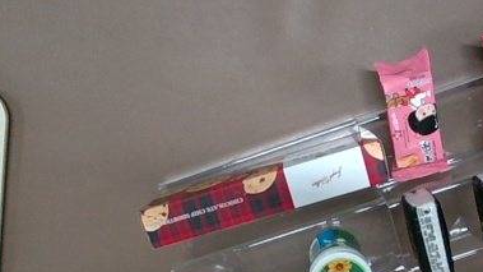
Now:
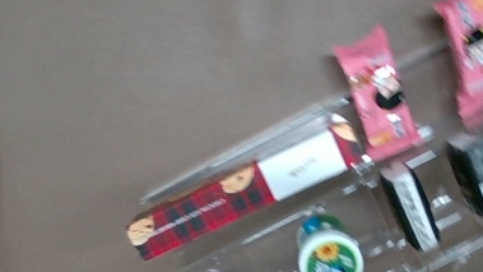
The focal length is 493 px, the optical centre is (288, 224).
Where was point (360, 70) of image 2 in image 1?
[398, 90]
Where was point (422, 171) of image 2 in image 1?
[445, 201]
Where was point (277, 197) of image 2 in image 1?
[296, 204]
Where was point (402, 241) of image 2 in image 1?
[414, 269]
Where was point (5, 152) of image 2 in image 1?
[31, 117]
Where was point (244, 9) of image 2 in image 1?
[291, 11]
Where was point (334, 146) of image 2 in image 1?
[362, 162]
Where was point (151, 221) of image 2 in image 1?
[166, 209]
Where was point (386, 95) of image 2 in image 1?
[421, 118]
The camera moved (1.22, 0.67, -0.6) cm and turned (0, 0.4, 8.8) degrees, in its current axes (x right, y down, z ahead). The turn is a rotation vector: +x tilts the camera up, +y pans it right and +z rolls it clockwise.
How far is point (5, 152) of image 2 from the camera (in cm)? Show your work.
Match in image 1: (31, 117)
Lens distortion: small
Without the rotation = (31, 117) rotated by (0, -0.4, -8.8) degrees = (13, 158)
Disparity in x = 13 - 5 = 8 px, too small to triangulate
Depth ≈ 56.3 cm
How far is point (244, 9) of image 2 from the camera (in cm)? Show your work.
Match in image 1: (291, 11)
Lens distortion: small
Without the rotation = (291, 11) rotated by (0, -0.4, -8.8) degrees = (255, 13)
Disparity in x = 255 - 244 = 11 px
Pixels from centre = 255 - 288 = -33 px
Depth = (focal length · move right - pixels from centre · move ahead) / disparity = (493 · 1.22 - (-33) · (-0.6)) / 11 = (601.46 - 19.8) / 11 = 581.66 / 11 = 52.9 cm
